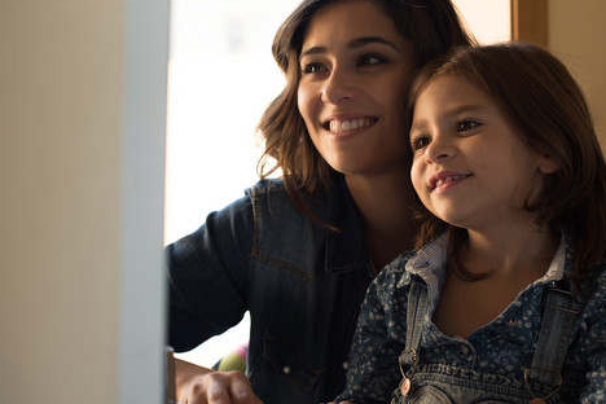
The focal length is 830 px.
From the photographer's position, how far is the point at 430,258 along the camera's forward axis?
114 centimetres

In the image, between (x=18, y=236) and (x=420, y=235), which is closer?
(x=18, y=236)

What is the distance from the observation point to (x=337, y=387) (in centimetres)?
129

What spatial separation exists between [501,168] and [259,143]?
0.63 meters

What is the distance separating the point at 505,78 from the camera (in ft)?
3.69

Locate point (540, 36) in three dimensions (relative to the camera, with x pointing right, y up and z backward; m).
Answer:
(0.59, 0.41, -2.05)

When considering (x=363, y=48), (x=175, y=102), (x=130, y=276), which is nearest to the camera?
(x=130, y=276)

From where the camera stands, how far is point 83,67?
0.34 m

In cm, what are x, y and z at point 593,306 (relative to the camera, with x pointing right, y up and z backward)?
(34, -12, -98)

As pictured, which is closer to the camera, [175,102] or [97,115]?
[97,115]

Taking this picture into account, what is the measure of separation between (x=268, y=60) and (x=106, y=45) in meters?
1.66

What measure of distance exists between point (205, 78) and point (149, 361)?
1589mm

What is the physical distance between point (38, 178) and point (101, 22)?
85mm

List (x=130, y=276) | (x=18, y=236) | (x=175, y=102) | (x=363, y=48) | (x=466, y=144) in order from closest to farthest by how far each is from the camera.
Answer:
(x=130, y=276), (x=18, y=236), (x=466, y=144), (x=363, y=48), (x=175, y=102)

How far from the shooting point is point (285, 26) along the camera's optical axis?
1.40 metres

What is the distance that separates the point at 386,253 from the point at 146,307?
1081 millimetres

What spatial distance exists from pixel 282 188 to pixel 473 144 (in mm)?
397

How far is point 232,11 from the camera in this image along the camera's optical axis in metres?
1.89

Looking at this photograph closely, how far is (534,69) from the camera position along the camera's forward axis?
45.1 inches

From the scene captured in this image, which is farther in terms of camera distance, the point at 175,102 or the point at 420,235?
the point at 175,102

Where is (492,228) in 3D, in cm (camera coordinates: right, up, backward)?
(26, -4, -114)

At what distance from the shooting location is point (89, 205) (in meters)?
0.33

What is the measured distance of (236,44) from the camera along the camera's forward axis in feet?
6.26
